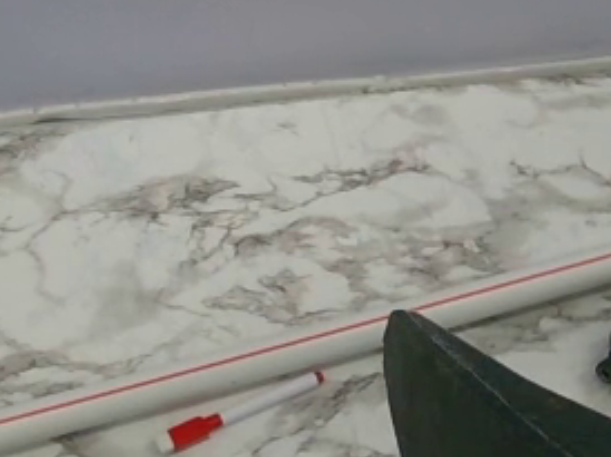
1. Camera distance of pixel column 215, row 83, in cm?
It's 68.2 cm away.
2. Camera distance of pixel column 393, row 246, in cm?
It's 62.4 cm away.
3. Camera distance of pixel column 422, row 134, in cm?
It's 68.0 cm away.
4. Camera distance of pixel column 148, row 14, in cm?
It's 61.1 cm away.
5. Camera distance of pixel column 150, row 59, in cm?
It's 64.7 cm away.
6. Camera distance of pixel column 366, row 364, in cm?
It's 57.4 cm away.
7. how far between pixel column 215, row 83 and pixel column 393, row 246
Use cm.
roughly 19.1 cm
